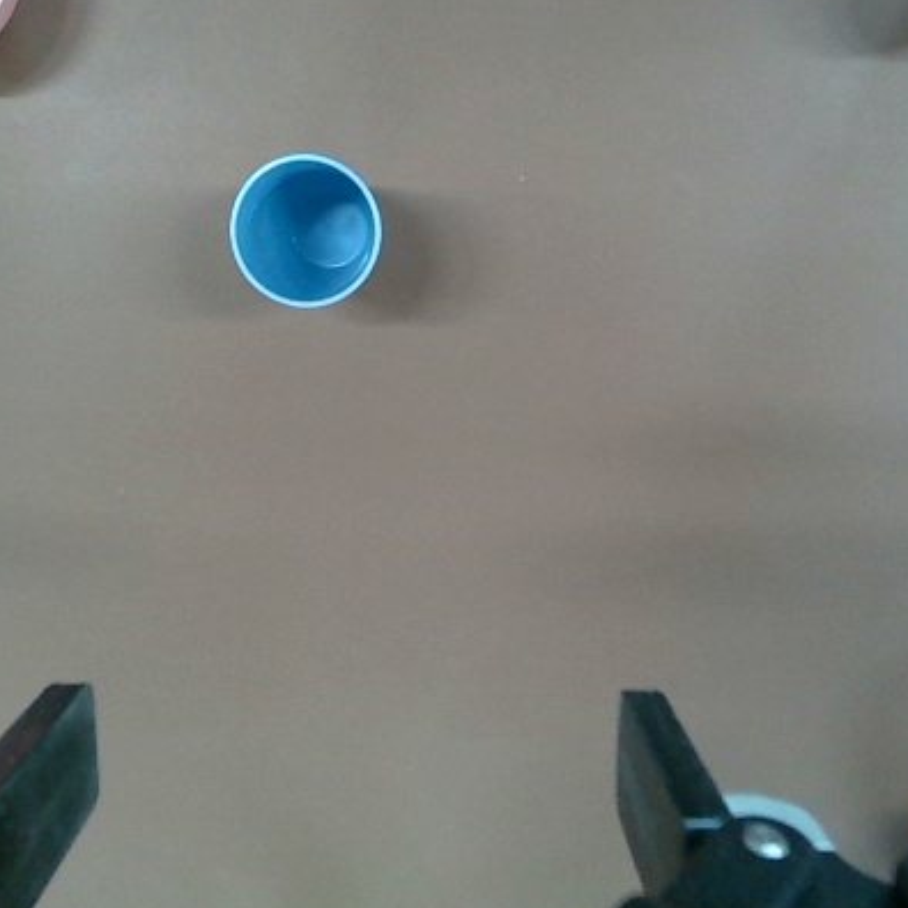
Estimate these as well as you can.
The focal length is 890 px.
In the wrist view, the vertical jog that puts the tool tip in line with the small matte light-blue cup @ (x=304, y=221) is 0.117 meters up.
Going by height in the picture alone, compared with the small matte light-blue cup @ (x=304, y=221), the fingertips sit lower.
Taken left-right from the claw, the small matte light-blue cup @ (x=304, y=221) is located 0.061 meters left.
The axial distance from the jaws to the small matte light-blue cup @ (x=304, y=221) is 0.415 meters.
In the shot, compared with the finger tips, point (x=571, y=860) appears lower.
